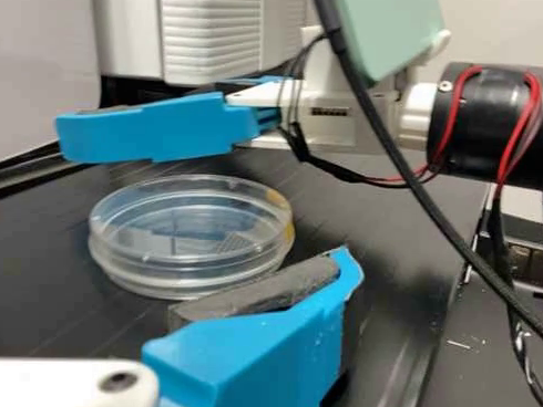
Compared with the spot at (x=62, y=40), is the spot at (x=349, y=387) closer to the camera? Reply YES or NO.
YES

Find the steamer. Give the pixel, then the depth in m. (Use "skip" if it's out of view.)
skip

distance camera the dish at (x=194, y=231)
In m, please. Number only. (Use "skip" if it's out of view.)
0.236

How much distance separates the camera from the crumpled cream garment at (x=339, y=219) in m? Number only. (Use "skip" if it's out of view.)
skip

